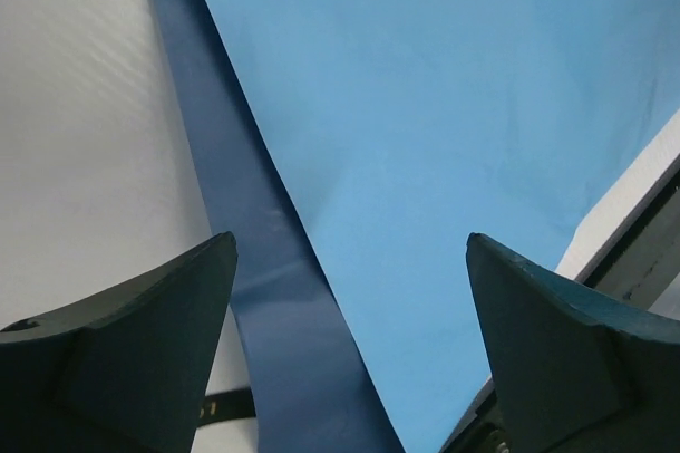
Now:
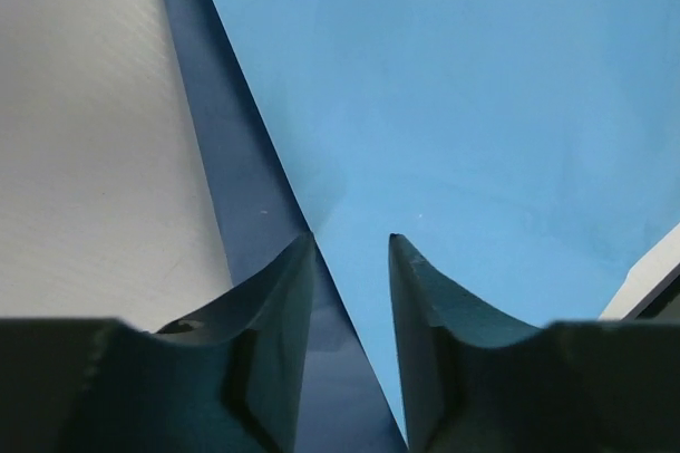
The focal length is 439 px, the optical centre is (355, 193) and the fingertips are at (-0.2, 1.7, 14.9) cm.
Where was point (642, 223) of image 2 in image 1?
[583, 183]
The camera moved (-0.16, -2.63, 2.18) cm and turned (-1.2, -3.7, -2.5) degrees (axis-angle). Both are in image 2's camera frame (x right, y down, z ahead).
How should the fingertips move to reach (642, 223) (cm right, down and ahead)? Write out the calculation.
Same point in image 1: (583, 183)
Lens distortion: small
With the camera's turn undone = (583, 183) rotated by (1.2, 3.7, 2.5) degrees = (621, 184)
Disparity in y = 184 − 223 = -39 px
Pixels from centre = 184 − 193 = -9 px
Depth = (focal length × move down − pixels from centre × move ahead) / disparity = (439 × (-2.63) − (-9) × 2.18) / (-39) = (-1154.57 − (-19.62)) / (-39) = -1134.95 / (-39) = 29.1 cm
Right of the camera ≈ 19.3 cm
Down from the camera ≈ 2.0 cm
From the fingertips = (right, down, depth) − fingertips = (19.3, 2.0, 29.1) − (-0.2, 1.7, 14.9) = (19.5, 0.3, 14.2) cm
If I closed now, would that point be between the fingertips? no
